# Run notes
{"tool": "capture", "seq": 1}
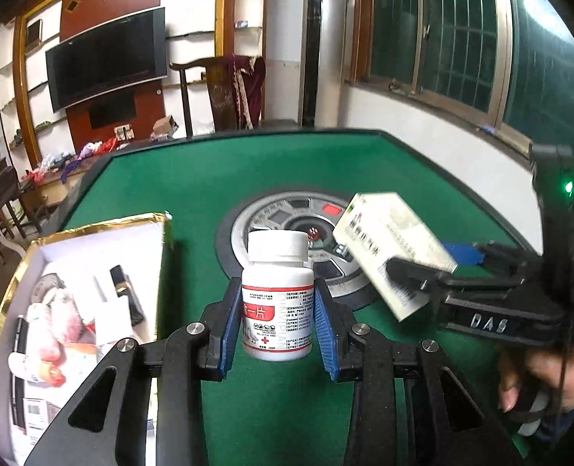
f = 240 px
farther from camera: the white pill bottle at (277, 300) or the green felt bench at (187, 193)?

The green felt bench

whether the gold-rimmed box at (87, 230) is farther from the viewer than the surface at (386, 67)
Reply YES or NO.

NO

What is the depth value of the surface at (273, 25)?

147.8 centimetres

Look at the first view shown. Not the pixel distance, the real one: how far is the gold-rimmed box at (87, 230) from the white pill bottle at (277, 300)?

26.9 centimetres

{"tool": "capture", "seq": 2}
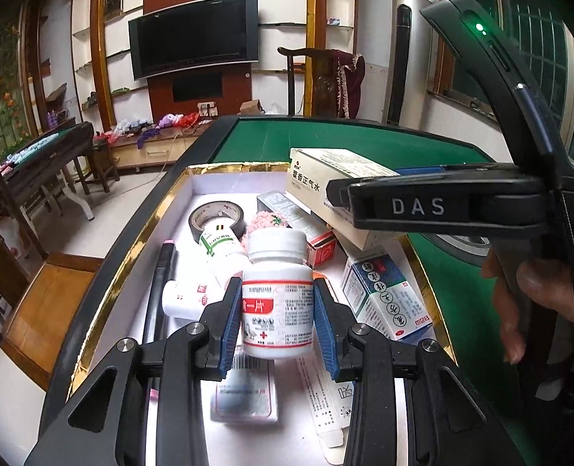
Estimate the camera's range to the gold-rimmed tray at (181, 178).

24.9 centimetres

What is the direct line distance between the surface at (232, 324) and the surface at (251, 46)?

216.0 centimetres

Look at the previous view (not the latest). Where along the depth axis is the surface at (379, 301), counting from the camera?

22.1 centimetres

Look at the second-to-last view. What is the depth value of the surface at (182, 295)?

21.1 centimetres

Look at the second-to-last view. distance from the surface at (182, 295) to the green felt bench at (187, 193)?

19.5 centimetres

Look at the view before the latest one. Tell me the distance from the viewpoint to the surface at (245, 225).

29.4 centimetres

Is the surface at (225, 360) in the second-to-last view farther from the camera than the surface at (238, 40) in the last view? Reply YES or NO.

NO

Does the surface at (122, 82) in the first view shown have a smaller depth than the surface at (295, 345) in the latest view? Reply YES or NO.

NO

